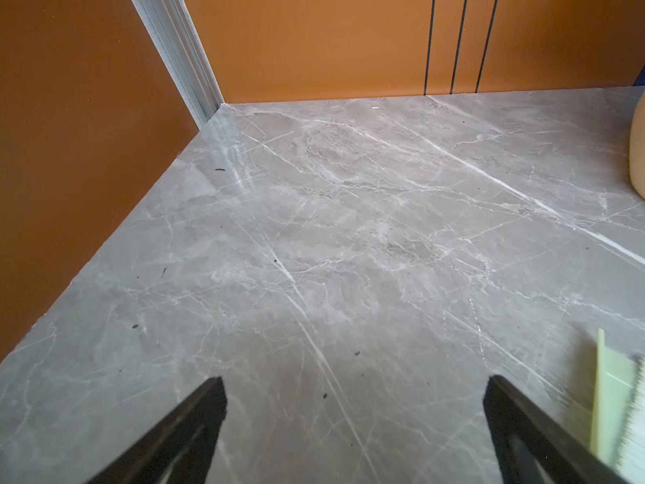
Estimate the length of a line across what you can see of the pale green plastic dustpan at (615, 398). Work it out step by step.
Actual size ~ 1.8 cm
Edges: (594, 397), (630, 399)
Apparent size = sqrt((630 - 594)**2 + (399 - 397)**2) = 36 px
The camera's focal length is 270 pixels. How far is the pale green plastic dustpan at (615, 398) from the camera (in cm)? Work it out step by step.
Distance = focal length * actual size / apparent size = 270 * 1.8 / 36 = 13.5 cm
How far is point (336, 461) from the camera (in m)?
0.134
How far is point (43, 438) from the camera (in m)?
0.153
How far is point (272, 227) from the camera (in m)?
0.240
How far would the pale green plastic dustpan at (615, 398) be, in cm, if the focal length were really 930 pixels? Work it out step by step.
Distance = focal length * actual size / apparent size = 930 * 1.8 / 36 = 46.5 cm
